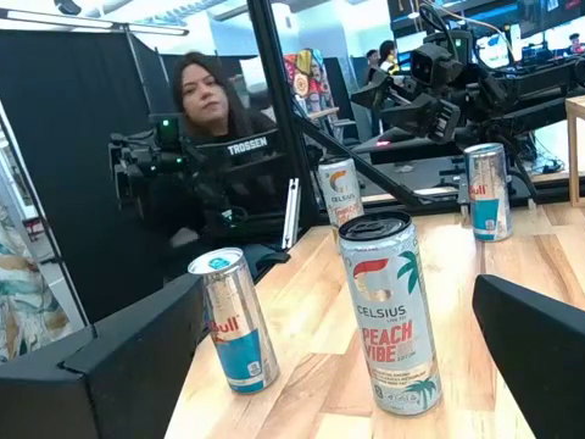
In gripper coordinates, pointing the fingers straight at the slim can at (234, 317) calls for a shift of 3.0 inches to the left and 6.1 inches down.
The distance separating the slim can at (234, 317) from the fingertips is 10.7 inches.
